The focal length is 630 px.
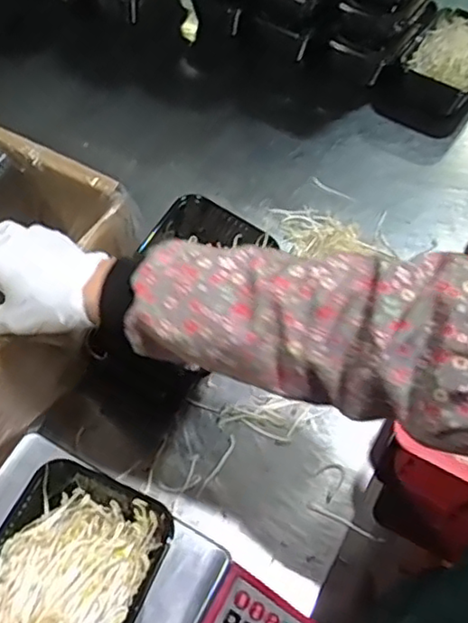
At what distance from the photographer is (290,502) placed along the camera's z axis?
2.204 ft

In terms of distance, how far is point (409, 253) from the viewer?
2.772 ft

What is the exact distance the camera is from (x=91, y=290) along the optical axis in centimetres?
45.6

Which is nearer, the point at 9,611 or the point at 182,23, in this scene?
the point at 9,611

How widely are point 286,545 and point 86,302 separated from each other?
13.46 inches

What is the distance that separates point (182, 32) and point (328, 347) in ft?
2.873

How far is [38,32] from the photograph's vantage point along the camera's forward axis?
113.5 centimetres

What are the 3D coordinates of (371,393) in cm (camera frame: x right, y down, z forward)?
(8.4, 5.0, 39.8)

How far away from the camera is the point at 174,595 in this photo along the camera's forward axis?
0.512 meters

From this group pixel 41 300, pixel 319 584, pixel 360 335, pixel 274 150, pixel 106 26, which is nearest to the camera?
pixel 360 335

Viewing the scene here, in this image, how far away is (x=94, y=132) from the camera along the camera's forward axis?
3.002 ft

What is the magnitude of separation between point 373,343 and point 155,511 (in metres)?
0.232

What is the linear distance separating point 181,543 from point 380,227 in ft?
1.626

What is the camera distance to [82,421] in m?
0.714

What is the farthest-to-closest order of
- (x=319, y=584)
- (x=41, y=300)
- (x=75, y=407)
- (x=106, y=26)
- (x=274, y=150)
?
(x=106, y=26), (x=274, y=150), (x=75, y=407), (x=319, y=584), (x=41, y=300)

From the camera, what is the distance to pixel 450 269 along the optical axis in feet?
1.216

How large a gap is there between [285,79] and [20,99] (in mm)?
456

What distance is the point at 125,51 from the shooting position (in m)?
1.100

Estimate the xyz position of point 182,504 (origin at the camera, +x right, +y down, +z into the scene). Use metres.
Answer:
(-0.053, 0.198, 0.653)

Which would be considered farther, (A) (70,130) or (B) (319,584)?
(A) (70,130)

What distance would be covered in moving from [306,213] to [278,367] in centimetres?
46.1

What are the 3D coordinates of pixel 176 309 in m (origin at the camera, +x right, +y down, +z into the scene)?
(-0.039, -0.002, 0.425)

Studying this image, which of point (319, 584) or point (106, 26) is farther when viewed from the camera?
point (106, 26)
